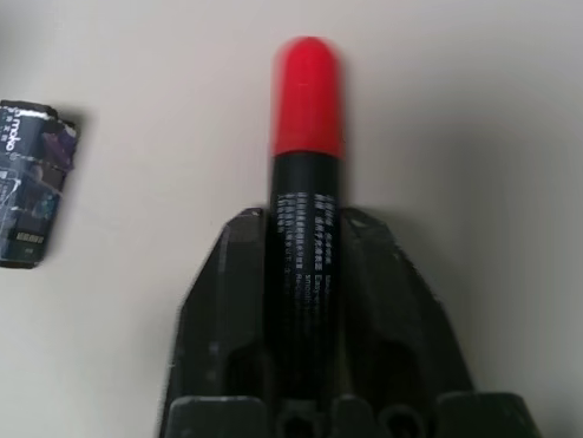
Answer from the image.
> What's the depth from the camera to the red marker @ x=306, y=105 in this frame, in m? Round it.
0.12m
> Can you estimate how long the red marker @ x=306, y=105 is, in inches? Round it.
4in
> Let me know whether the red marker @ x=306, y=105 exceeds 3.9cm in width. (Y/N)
N
